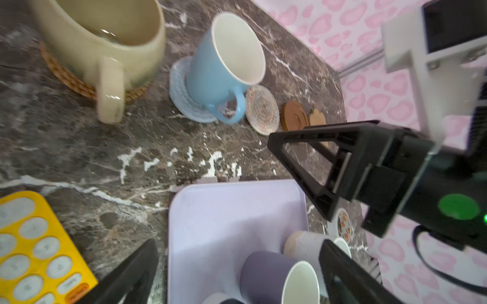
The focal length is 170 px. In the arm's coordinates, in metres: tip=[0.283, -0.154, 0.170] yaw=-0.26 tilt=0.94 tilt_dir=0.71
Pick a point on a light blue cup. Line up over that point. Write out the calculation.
Light blue cup: pixel (229, 34)
Where the gripper would land: (157, 223)
Error right in the picture ~ 0.040 m
Error up in the picture ~ 0.223 m
Picture right, in the arm's axes = (cos(yaw), sin(yaw)) = (cos(-0.26), sin(-0.26)) = (0.966, -0.257)
Picture up, in the arm's axes = (-sin(yaw), cos(yaw)) = (0.257, 0.966)
Move = error right * picture right + error up * picture up = 0.040 * (0.966, -0.257) + 0.223 * (0.257, 0.966) = (0.096, 0.205) m
Target = tip + move = (0.283, -0.154) + (0.096, 0.205) = (0.379, 0.051) m
Distance to move = sqrt(0.096**2 + 0.205**2) = 0.226 m
Lined up before moving (within 0.02 m)? 0.226 >= 0.02, so no
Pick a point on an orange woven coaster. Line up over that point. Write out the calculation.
Orange woven coaster: pixel (59, 74)
Where the gripper would land: (157, 223)
Error right in the picture ~ -0.115 m
Error up in the picture ~ 0.147 m
Picture right, in the arm's axes = (cos(yaw), sin(yaw)) = (cos(-0.26), sin(-0.26)) = (0.966, -0.257)
Picture up, in the arm's axes = (-sin(yaw), cos(yaw)) = (0.257, 0.966)
Move = error right * picture right + error up * picture up = -0.115 * (0.966, -0.257) + 0.147 * (0.257, 0.966) = (-0.073, 0.172) m
Target = tip + move = (0.283, -0.154) + (-0.073, 0.172) = (0.210, 0.018) m
Distance to move = sqrt((-0.073)**2 + 0.172**2) = 0.187 m
Lined up before moving (within 0.02 m)? 0.187 >= 0.02, so no
